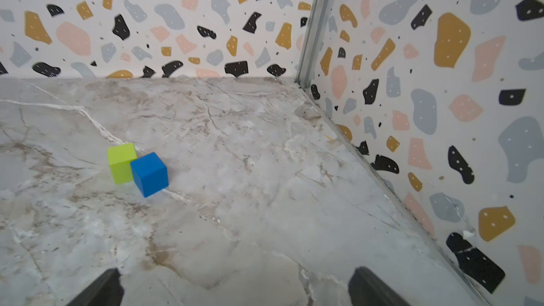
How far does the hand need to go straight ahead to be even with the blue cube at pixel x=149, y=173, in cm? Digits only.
15.1
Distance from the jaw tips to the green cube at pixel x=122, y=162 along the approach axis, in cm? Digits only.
16.6
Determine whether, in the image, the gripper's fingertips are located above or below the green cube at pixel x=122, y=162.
below
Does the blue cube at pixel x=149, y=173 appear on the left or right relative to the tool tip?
left
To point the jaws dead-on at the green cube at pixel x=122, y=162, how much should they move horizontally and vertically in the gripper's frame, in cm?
12.4 to the left, then 4.7 down
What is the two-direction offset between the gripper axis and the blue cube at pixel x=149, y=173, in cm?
8.9 to the left, then 5.2 down
